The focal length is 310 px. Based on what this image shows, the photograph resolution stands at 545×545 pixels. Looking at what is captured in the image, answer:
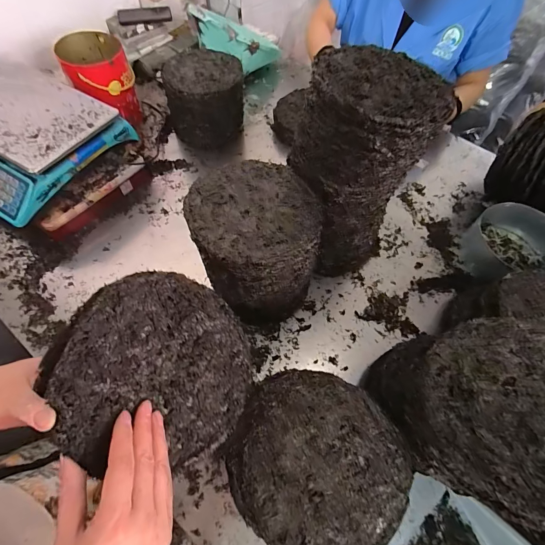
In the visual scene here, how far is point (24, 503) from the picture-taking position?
0.334m

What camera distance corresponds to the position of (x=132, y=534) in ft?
0.717

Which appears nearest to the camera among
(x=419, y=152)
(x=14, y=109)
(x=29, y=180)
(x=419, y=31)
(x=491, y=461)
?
(x=491, y=461)

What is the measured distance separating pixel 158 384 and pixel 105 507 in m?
0.108

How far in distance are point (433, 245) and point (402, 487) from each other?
0.549m

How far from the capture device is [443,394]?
347mm

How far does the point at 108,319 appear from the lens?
11.15 inches

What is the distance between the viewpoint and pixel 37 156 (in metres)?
0.614

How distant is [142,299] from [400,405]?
0.399 metres

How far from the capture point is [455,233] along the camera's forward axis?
0.765m

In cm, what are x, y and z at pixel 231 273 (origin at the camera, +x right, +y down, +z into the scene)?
(-6.0, 0.2, 45.7)

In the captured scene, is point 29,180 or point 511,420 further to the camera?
point 29,180

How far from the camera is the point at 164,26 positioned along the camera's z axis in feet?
3.309

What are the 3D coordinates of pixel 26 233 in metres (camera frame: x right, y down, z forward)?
(-0.562, -0.090, 0.714)

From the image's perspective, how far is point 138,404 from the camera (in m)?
0.295

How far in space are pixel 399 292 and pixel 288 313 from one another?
0.840 feet

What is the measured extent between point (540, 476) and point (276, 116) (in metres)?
0.924

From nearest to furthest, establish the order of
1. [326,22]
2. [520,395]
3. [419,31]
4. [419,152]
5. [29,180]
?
[520,395]
[419,152]
[29,180]
[419,31]
[326,22]

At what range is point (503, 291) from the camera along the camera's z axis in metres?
0.517

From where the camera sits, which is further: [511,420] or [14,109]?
[14,109]

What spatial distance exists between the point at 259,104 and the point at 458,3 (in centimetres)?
54.2

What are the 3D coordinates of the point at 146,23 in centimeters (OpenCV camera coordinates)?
(-39.6, -78.3, 98.2)

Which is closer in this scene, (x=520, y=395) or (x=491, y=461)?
(x=491, y=461)
